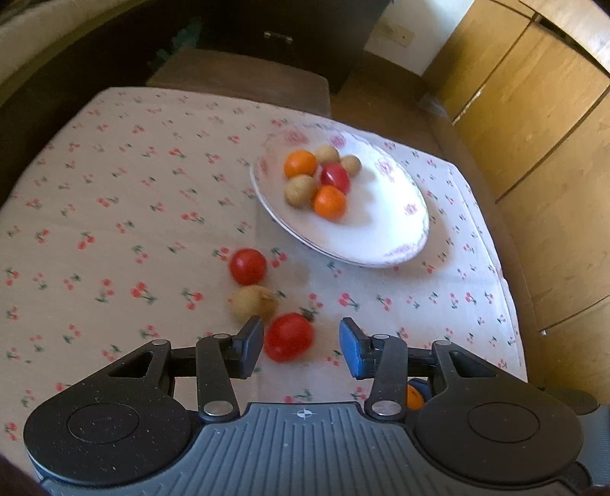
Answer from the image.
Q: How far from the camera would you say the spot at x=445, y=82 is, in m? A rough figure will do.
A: 0.97 m
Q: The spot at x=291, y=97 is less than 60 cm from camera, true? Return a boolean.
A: true
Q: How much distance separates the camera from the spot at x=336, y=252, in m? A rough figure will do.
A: 0.24 m
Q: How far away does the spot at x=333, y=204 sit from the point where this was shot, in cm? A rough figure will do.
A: 25 cm
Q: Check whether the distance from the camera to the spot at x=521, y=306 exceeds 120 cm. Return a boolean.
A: false
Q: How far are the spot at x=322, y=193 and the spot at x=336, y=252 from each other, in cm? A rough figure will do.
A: 5 cm
